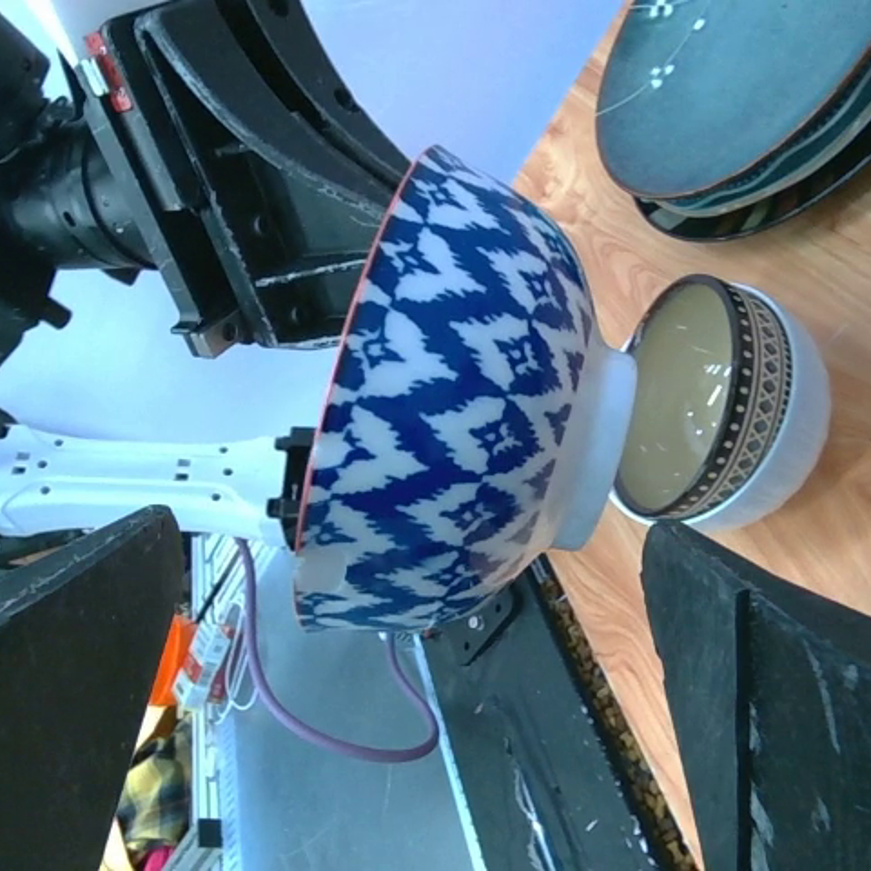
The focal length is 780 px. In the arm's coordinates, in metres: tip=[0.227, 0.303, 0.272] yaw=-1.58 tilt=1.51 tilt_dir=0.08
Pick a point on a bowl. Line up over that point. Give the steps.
Bowl: pixel (483, 385)
Spot straight below the gripper: (409, 524)
Gap right in the picture ≈ 0.030 m
Gap up in the picture ≈ 0.014 m
Picture right, in the arm's axes = (cos(yaw), sin(yaw)) = (cos(-1.58), sin(-1.58)) = (-0.009, -1.000)
Picture up, in the arm's axes = (-sin(yaw), cos(yaw)) = (1.000, -0.009)
Move = gap right × picture right + gap up × picture up = 0.030 × (-0.009, -1.000) + 0.014 × (1.000, -0.009) = (0.014, -0.030) m
New position = tip + move = (0.227, 0.303) + (0.014, -0.030) = (0.241, 0.273) m
Length of the move = √(0.014² + (-0.030)²) = 0.033 m
Lined up to begin with (within 0.02 m)? 0.033 ≥ 0.02, so no
